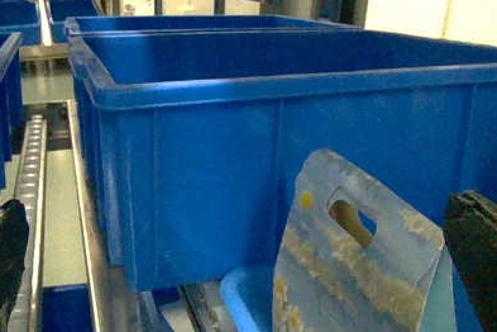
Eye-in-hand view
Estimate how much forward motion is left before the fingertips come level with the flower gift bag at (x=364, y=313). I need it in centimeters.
9.1 cm ahead.

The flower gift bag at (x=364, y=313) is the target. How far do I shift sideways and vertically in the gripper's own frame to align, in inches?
The gripper should go 3.0 in right and 6.2 in down.

